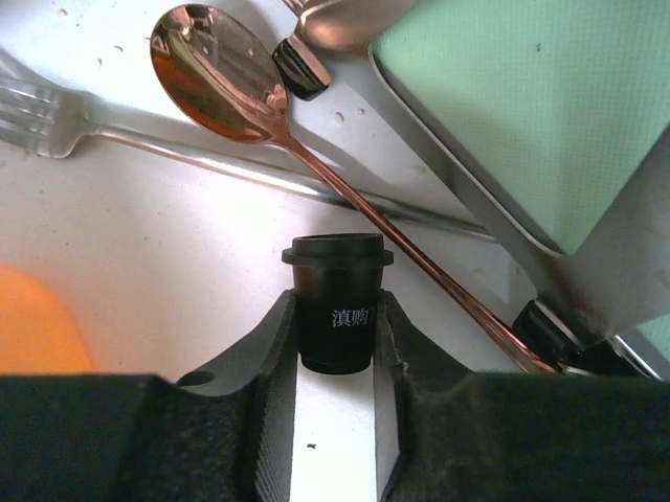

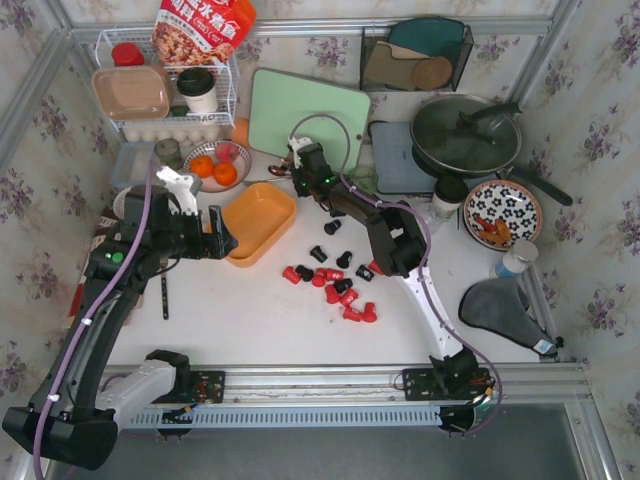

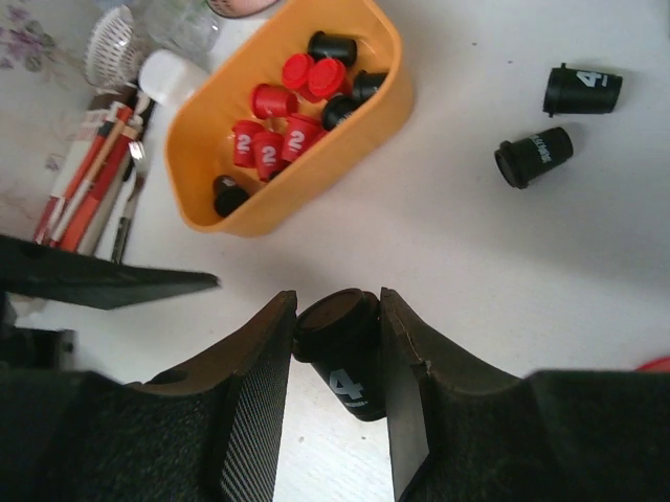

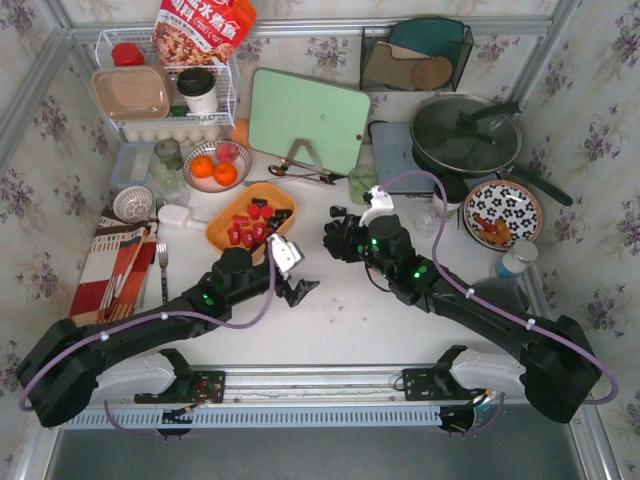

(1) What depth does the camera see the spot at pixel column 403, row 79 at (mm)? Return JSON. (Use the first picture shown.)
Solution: {"value_mm": 102}
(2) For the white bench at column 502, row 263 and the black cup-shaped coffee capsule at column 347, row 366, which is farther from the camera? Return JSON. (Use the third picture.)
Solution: {"value": "white bench"}
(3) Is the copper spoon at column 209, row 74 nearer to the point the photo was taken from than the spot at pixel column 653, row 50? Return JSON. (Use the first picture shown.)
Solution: {"value": false}
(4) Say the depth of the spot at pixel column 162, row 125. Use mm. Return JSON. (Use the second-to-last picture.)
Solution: {"value_mm": 543}
